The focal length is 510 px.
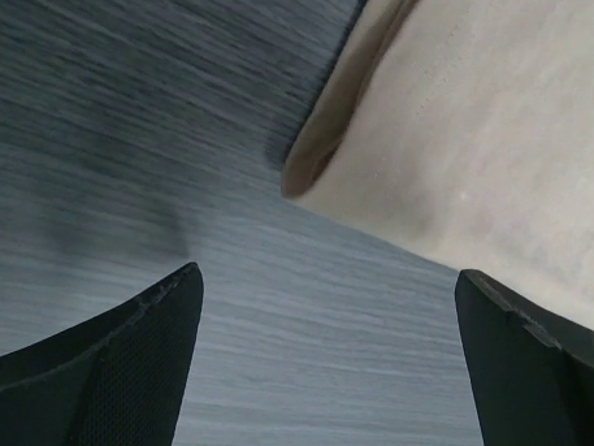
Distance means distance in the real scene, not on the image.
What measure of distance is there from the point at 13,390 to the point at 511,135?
0.161m

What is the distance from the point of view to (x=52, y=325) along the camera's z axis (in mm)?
160

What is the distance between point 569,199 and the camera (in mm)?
195

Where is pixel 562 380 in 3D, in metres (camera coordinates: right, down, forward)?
(0.043, 0.025, 0.078)

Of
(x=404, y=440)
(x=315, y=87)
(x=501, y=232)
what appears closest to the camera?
(x=315, y=87)

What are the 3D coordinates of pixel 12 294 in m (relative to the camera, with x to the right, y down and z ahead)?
(-0.080, 0.020, 0.151)

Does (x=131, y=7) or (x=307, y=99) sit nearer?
(x=131, y=7)

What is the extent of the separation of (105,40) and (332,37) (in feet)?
0.188

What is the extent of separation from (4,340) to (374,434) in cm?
15.8

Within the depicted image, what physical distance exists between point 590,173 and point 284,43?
0.135 m

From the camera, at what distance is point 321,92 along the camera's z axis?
146 mm

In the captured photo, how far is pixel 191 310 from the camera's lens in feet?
0.464

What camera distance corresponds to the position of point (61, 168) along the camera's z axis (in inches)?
5.40

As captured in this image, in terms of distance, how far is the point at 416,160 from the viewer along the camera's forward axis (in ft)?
0.546

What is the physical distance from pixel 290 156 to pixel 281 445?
0.132 meters

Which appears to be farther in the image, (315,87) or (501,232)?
(501,232)

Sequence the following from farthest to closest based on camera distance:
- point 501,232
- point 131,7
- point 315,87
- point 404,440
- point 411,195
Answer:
point 404,440 > point 501,232 > point 411,195 > point 315,87 > point 131,7

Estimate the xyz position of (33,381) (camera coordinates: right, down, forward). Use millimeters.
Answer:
(-36, 22, 73)

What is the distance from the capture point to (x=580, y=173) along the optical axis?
0.623 feet

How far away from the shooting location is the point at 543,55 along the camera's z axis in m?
0.160

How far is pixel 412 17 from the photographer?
5.58 inches

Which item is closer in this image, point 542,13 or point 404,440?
point 542,13
